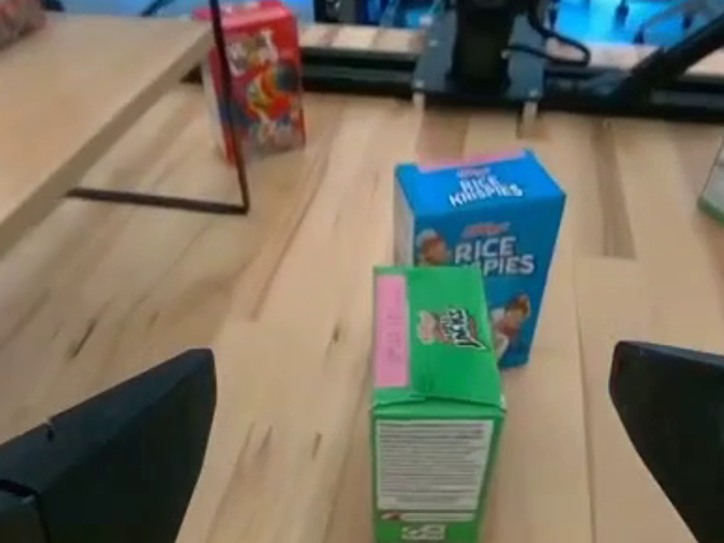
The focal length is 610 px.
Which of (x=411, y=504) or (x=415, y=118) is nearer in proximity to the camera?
(x=411, y=504)

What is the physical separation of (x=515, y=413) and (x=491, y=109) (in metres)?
0.365

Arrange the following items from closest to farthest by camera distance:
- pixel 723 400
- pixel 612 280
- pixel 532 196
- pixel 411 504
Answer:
pixel 723 400 < pixel 411 504 < pixel 532 196 < pixel 612 280

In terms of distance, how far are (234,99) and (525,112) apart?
27.8 cm

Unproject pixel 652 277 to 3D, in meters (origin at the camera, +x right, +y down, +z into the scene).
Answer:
(0.201, 0.004, 0.418)

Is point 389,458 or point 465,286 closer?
point 389,458

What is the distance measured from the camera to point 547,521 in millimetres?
288

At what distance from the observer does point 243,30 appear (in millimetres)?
453

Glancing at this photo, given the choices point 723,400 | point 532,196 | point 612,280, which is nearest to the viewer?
point 723,400

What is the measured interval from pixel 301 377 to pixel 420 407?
0.172m

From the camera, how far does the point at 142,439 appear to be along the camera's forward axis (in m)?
0.079

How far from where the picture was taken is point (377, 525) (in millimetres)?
238

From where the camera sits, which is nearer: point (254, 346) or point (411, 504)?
point (411, 504)

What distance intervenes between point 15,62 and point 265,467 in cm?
26.1

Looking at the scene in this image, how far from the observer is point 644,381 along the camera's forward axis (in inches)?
3.79

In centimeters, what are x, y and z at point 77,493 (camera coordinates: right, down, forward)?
(-3.1, 2.4, 6.5)

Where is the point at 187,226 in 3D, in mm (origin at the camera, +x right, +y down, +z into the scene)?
(-134, -35, 464)

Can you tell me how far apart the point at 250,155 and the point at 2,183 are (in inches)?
11.78

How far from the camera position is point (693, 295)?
403 millimetres

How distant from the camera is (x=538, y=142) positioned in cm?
55.6

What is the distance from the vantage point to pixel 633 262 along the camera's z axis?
43.0 cm

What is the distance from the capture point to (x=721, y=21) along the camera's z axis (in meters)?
0.535

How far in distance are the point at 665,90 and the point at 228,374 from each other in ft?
1.679
